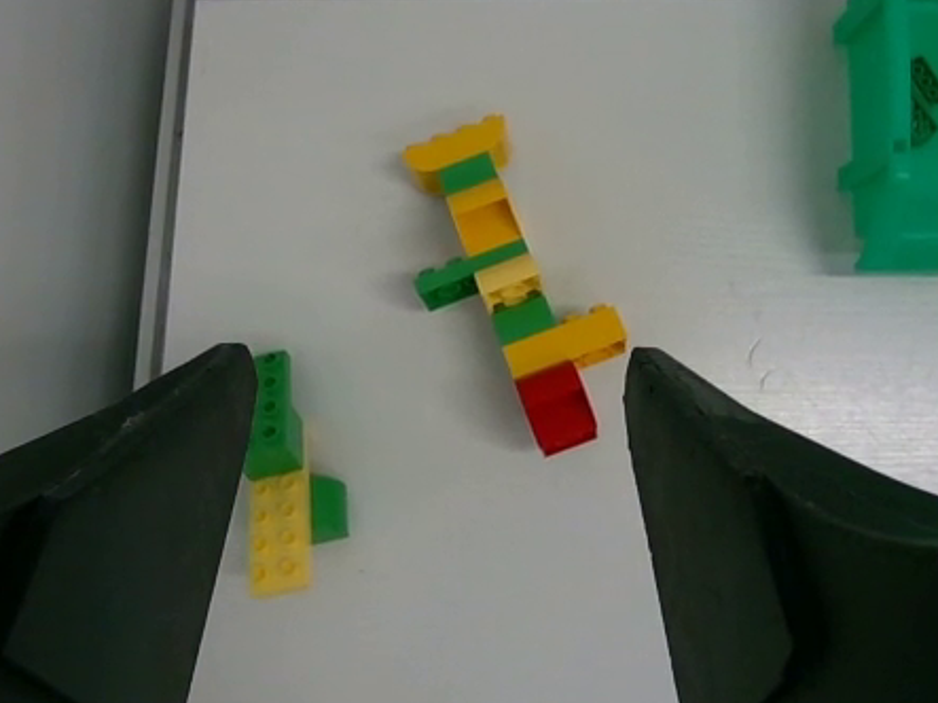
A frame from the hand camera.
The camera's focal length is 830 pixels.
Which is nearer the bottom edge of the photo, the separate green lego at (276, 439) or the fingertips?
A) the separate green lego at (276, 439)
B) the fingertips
A

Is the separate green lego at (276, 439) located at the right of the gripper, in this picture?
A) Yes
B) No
B

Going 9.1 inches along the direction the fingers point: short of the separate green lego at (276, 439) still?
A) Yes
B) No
B

